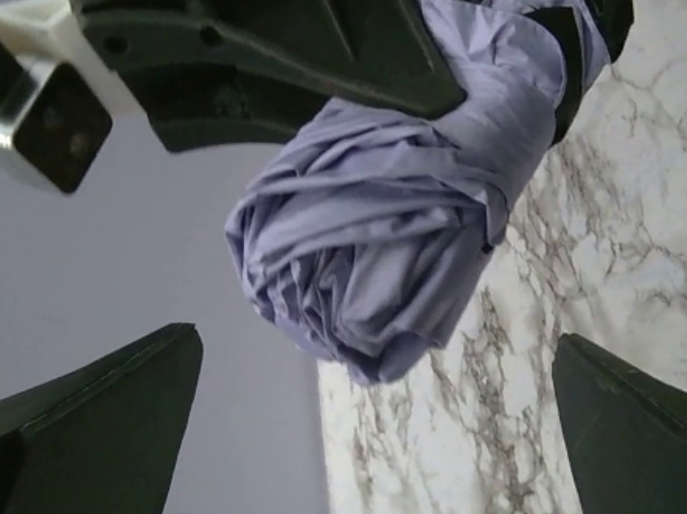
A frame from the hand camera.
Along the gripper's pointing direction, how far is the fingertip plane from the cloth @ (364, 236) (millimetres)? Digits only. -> 29
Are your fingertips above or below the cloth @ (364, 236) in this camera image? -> below
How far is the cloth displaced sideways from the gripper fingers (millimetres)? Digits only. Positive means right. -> -2
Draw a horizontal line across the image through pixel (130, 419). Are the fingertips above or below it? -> above
